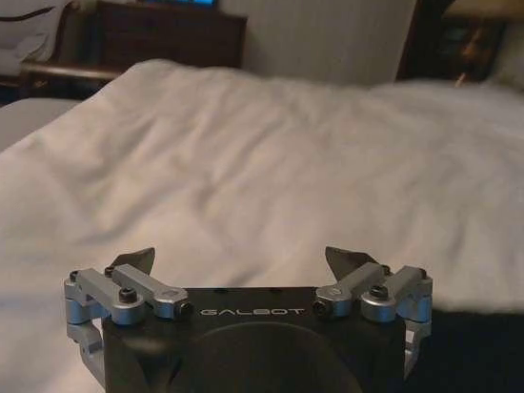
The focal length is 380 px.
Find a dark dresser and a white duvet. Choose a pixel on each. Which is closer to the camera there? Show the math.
Dark dresser: pixel (137, 32), depth ≈ 292.4 cm
White duvet: pixel (236, 173), depth ≈ 57.3 cm
Compare the depths: 57.3 < 292.4
Answer: white duvet
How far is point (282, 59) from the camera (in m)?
3.541
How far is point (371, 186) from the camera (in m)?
0.569
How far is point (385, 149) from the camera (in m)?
0.767
